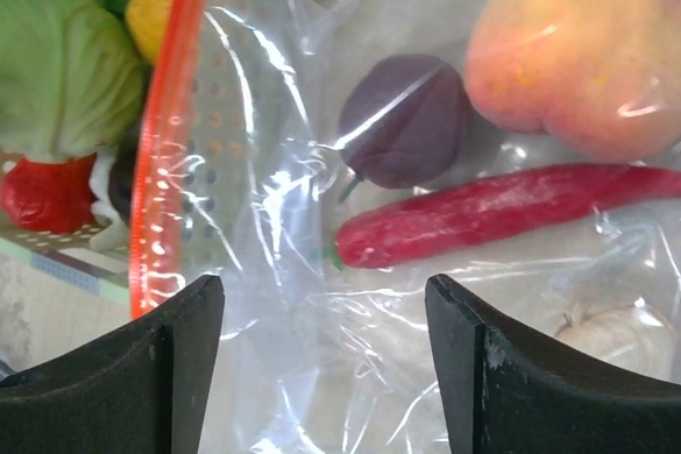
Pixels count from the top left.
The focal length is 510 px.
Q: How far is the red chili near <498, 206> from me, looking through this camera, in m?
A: ~0.210 metres.
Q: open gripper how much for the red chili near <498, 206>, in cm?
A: ~2.4 centimetres.
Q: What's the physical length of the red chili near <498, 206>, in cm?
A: ~14.5 centimetres.
